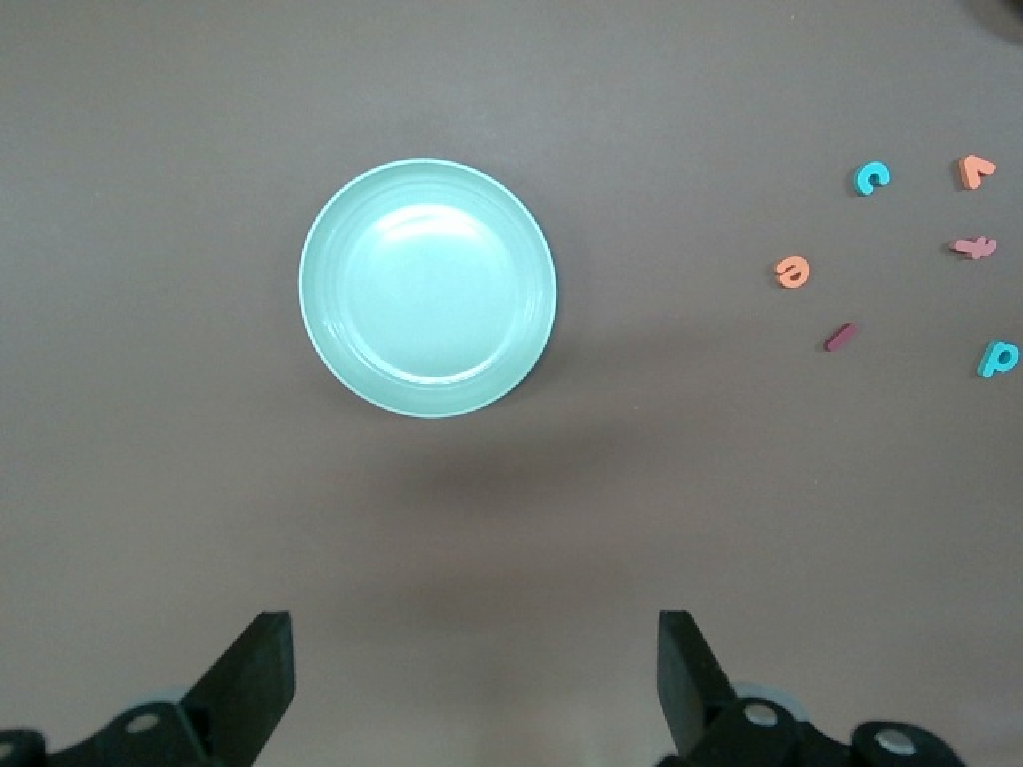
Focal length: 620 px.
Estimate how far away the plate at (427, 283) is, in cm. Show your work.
True size ≈ 19.6 cm
Edges: (427, 160), (427, 416)
Apparent size = 416 - 160 = 256 px
Depth = focal length · true size / apparent size = 620 · 19.6 / 256 = 47.5 cm
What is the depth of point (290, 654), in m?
0.16
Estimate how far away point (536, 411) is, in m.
0.52
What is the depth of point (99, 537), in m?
0.54
